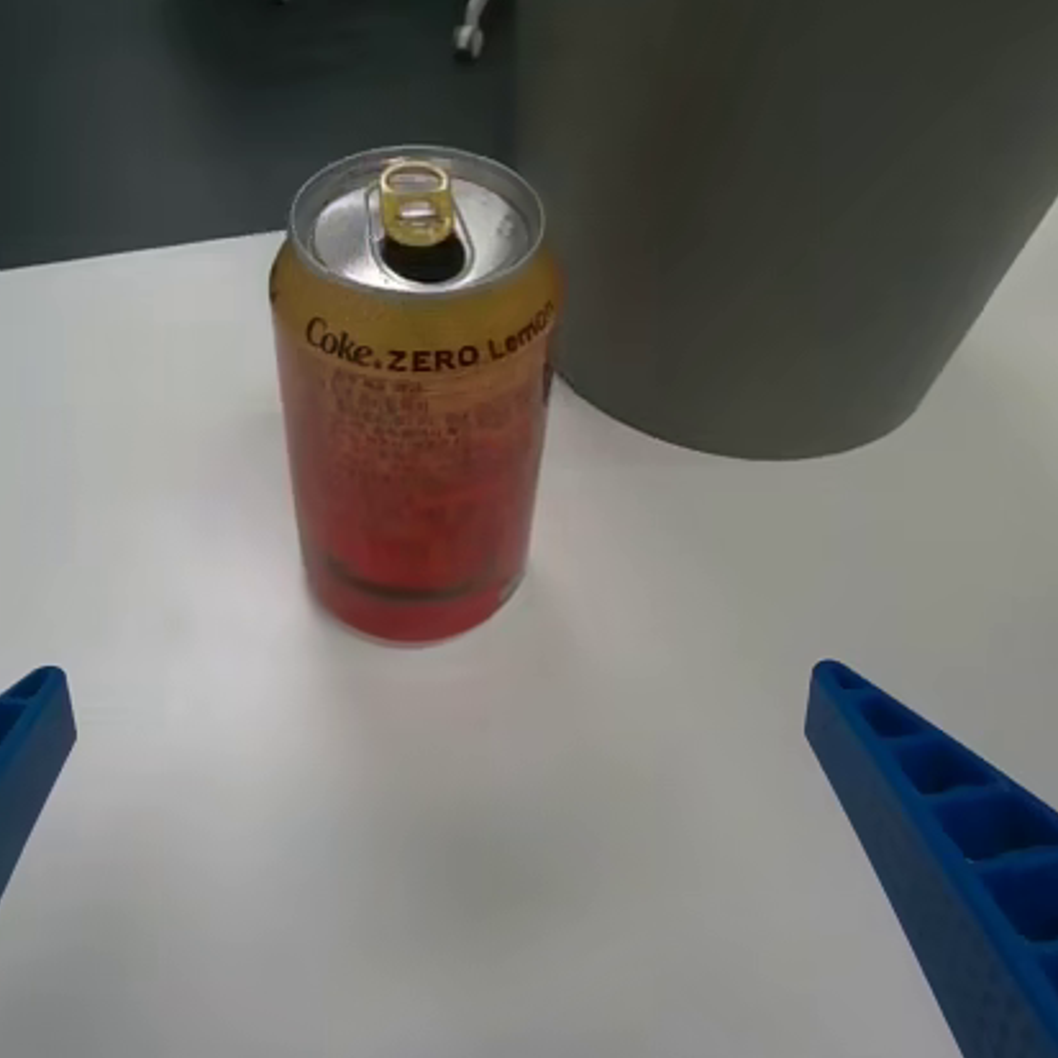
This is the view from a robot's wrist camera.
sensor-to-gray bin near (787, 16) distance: 22 cm
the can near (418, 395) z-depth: 21 cm
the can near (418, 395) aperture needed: 6 cm
